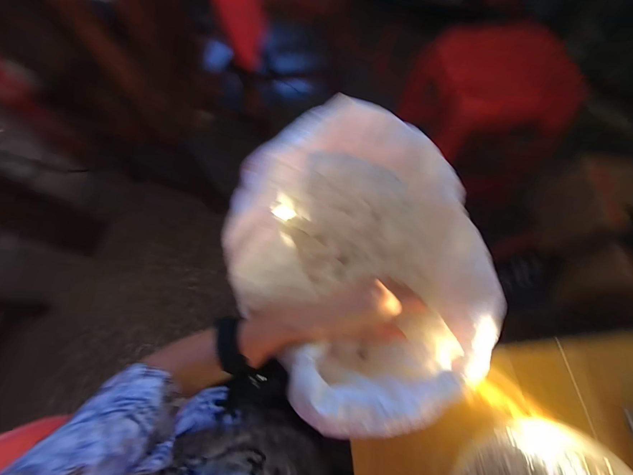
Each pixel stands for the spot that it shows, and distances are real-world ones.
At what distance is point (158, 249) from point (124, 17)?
0.68 metres

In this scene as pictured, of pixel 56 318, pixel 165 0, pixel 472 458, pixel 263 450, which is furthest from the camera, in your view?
pixel 56 318

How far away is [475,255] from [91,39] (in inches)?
26.84

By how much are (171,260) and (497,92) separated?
109.6 cm

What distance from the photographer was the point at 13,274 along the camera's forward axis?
822 mm

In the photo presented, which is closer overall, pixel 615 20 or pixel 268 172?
pixel 268 172

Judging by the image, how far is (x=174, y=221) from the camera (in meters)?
0.99

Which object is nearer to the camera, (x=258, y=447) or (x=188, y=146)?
(x=258, y=447)

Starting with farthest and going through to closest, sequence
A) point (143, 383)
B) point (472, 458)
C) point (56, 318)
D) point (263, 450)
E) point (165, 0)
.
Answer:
1. point (56, 318)
2. point (165, 0)
3. point (263, 450)
4. point (472, 458)
5. point (143, 383)

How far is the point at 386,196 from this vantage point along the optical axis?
1.357 feet

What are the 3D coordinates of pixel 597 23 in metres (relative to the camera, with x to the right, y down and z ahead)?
(1.022, -0.779, 0.992)

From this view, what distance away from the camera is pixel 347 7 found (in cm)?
89.8

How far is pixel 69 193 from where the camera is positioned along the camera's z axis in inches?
34.34

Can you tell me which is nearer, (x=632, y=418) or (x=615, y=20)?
(x=632, y=418)

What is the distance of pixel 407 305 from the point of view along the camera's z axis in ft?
1.17

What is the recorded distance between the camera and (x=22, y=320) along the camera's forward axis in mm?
822

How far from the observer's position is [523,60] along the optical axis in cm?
64.5

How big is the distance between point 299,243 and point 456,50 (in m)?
0.70

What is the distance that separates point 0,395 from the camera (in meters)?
0.76

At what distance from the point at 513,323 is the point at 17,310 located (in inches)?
58.63

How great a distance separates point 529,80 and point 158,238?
1.17 m

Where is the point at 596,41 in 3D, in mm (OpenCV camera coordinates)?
(1021, -713, 993)

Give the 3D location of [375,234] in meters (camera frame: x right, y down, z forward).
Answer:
(0.093, -0.005, 0.432)
